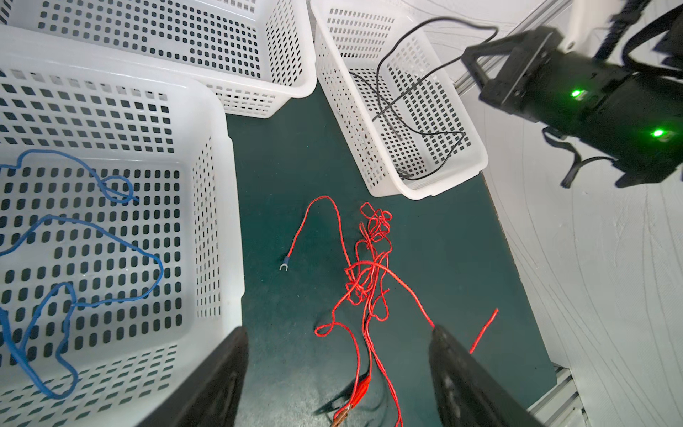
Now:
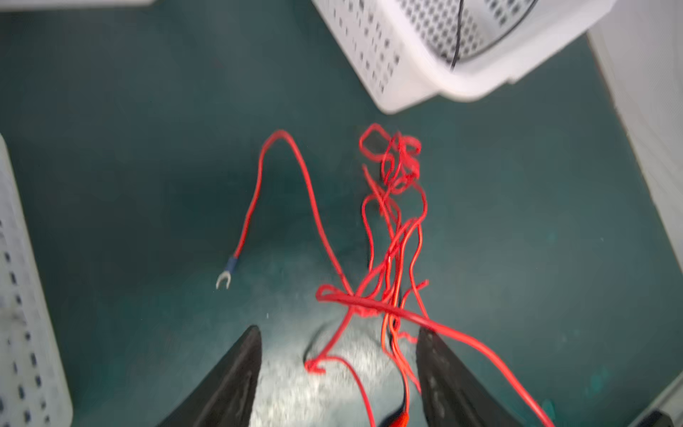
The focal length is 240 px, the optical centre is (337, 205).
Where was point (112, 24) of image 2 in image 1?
[244, 124]
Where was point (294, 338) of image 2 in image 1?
[310, 313]
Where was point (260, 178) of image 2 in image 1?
[304, 217]
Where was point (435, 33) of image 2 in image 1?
[402, 161]
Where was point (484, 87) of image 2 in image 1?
[420, 196]
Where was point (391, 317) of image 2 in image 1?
[365, 313]
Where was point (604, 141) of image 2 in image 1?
[491, 238]
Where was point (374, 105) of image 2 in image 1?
[368, 191]
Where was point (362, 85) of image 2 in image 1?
[361, 179]
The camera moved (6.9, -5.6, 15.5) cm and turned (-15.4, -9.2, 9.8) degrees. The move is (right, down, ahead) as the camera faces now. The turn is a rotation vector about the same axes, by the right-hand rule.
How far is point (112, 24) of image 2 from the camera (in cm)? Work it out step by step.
Same point in image 1: (244, 124)
Lens distortion: small, but non-square pixels can throw off triangulation
Estimated depth ≈ 19.0 cm
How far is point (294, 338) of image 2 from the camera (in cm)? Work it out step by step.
Same point in image 1: (310, 313)
Lens distortion: small, but non-square pixels can throw off triangulation
Estimated depth ≈ 19.4 cm
